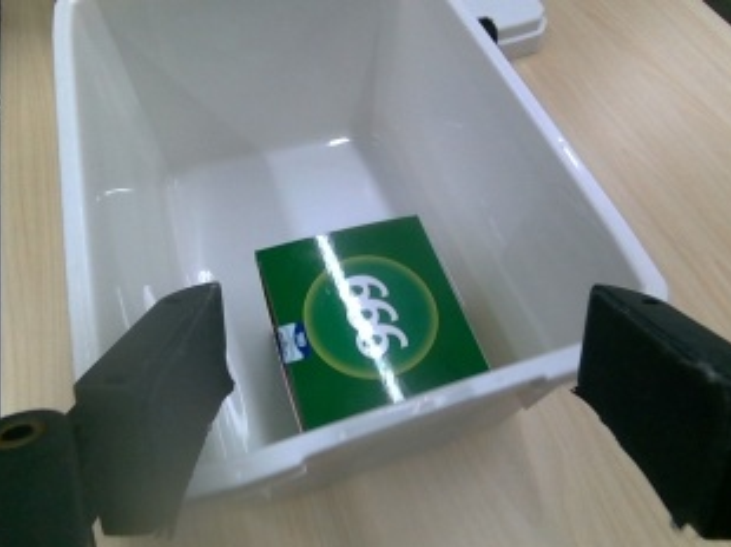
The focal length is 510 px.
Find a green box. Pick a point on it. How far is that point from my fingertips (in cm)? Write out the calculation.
Where the fingertips would meet: pixel (398, 312), depth: about 11.2 cm
Green box: pixel (373, 335), depth: about 20.2 cm
Ahead = object depth - fingertip depth = 20.2 - 11.2 = 9.0 cm
Right of the fingertips: about -0.2 cm
Down from the fingertips: about 1.5 cm
Total distance = sqrt(ahead^2 + right^2 + down^2) = sqrt(9.0^2 + (-0.2)^2 + 1.5^2) = 9.1 cm
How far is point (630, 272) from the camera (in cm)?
17.4
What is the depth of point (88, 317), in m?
0.150
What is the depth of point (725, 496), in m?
0.068
